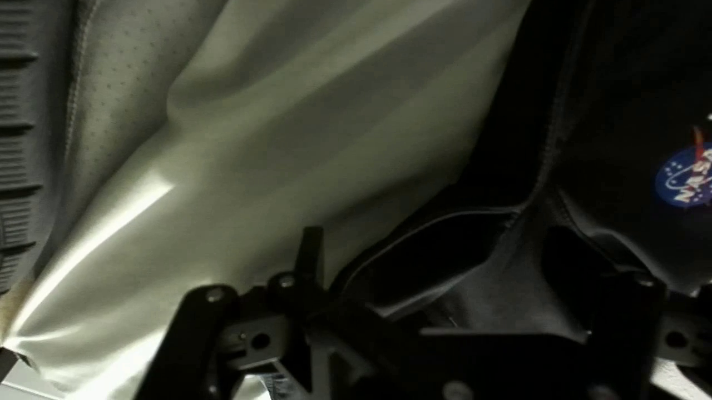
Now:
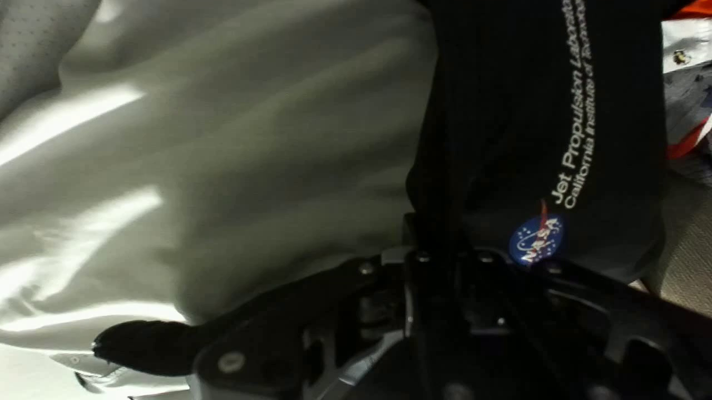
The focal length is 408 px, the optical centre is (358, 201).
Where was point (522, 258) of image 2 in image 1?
moved
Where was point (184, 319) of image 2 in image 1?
hidden
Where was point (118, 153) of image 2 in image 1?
[248, 192]
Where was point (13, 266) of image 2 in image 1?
[137, 346]
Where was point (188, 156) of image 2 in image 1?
[332, 177]
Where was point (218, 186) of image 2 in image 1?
[369, 207]
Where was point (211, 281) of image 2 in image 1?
hidden
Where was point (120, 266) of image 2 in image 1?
hidden
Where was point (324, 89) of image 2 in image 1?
[499, 56]
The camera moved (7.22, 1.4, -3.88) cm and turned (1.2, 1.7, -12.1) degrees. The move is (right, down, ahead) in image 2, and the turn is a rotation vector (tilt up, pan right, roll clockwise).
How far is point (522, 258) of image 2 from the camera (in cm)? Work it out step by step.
Match in image 1: it moved, so can't triangulate
Depth by eye ≈ 16.6 cm
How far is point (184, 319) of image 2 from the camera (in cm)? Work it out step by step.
Match in image 1: hidden, so can't triangulate
Depth by eye ≈ 24.9 cm
